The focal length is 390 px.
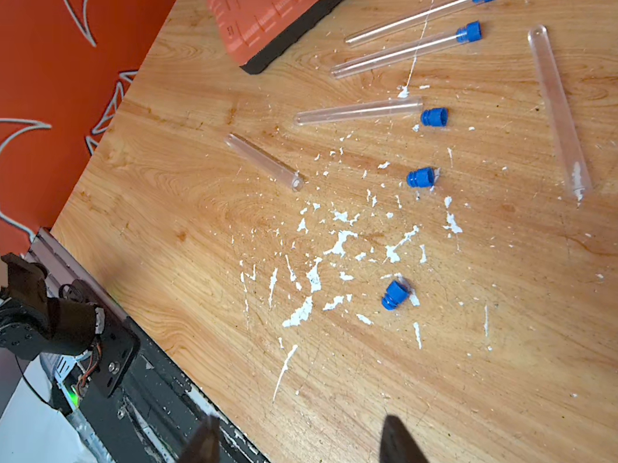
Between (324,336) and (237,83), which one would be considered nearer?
(324,336)

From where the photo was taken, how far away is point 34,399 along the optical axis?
551 mm

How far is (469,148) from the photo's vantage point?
34.0 centimetres

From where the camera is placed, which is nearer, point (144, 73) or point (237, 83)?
point (237, 83)

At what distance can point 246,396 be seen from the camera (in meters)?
0.377

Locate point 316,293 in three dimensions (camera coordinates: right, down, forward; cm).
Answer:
(0.7, 5.4, 37.2)

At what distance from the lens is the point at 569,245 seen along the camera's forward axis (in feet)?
0.917

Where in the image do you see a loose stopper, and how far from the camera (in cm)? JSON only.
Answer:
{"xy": [435, 117], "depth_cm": 35.3}

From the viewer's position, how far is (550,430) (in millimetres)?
255

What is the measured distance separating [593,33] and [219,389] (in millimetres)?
443

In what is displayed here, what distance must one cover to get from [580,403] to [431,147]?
212mm

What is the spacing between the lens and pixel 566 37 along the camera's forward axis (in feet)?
1.067

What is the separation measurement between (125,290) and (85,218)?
0.644 feet

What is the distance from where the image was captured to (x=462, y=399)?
28.4 centimetres

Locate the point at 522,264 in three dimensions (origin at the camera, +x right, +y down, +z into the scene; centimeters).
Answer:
(15.6, 2.2, 29.1)

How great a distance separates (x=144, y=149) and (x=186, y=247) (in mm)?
221

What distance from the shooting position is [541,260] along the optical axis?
286 mm

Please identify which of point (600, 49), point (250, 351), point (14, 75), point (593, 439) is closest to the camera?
point (593, 439)
